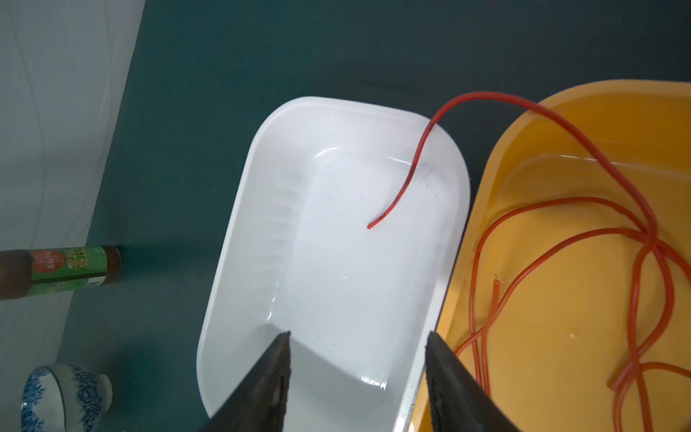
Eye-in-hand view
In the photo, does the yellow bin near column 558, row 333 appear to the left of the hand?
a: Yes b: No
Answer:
b: No
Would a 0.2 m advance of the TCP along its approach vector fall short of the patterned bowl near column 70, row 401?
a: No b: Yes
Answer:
a: No
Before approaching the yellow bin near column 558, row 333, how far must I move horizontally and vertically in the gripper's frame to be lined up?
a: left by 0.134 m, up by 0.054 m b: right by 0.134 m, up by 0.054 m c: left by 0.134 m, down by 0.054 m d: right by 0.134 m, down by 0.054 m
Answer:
d: right by 0.134 m, down by 0.054 m
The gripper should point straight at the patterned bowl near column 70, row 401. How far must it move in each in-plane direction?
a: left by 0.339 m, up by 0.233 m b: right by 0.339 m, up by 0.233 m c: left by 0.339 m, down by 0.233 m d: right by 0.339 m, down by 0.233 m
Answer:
c: left by 0.339 m, down by 0.233 m
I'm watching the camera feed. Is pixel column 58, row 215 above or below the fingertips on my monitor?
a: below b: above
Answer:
b: above
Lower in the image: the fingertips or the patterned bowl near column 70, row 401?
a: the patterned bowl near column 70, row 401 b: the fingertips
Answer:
a: the patterned bowl near column 70, row 401
